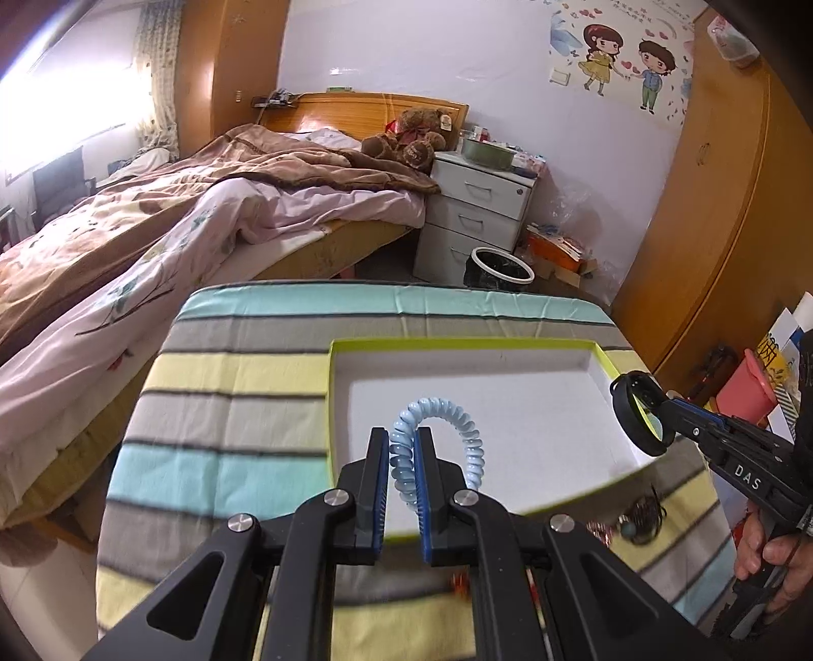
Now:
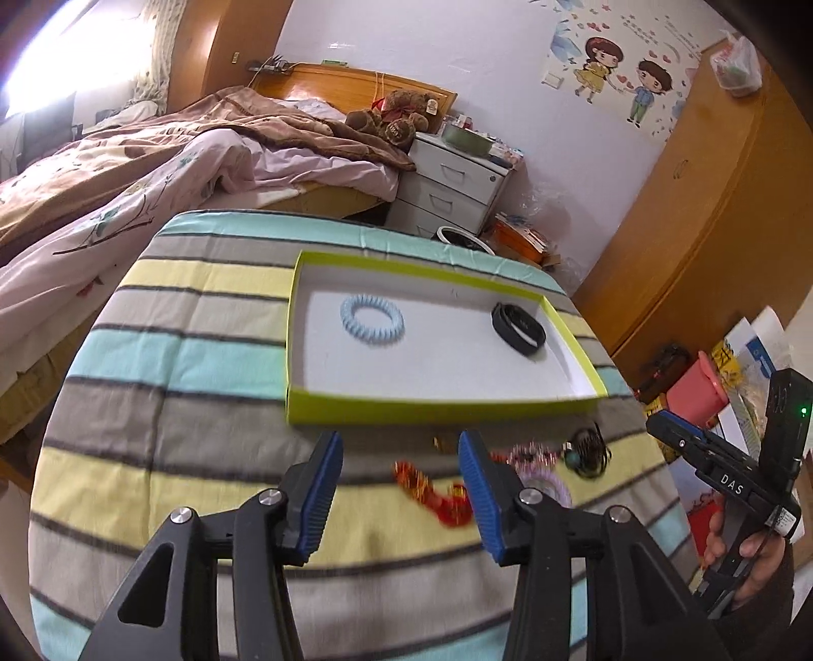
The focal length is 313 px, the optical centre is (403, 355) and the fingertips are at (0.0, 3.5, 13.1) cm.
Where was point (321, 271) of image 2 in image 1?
[358, 358]
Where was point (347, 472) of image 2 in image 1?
[403, 587]
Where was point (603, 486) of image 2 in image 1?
[656, 549]
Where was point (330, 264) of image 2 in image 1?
[366, 350]
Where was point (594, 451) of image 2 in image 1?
[650, 517]
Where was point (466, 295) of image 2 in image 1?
[515, 357]
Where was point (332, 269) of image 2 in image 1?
[369, 354]
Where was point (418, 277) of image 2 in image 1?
[464, 349]
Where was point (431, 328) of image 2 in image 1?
[481, 408]
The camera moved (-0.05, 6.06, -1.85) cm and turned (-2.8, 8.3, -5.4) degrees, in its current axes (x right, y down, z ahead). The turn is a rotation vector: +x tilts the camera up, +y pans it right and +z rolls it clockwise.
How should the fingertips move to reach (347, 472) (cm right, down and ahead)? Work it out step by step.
Match in image 1: (403, 587)
Lens distortion: too large to triangulate
Depth by eye ≈ 17.0 cm
Right of the camera ≈ -3.2 cm
Down from the camera ≈ 6.7 cm
Offset = (right, down, depth) - fingertips = (-3.2, 6.7, 17.0) - (0.0, 3.5, 13.1) = (-3.2, 3.2, 3.9) cm
Between the fingers? no
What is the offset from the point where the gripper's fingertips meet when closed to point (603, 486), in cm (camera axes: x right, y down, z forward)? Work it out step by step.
Match in image 1: (656, 549)
Lens distortion: too large to triangulate
Depth by eye ≈ 22.0 cm
Right of the camera ≈ 18.0 cm
Down from the camera ≈ 11.7 cm
Offset = (right, down, depth) - fingertips = (18.0, 11.7, 22.0) - (0.0, 3.5, 13.1) = (18.0, 8.2, 8.9) cm
Between the fingers? no
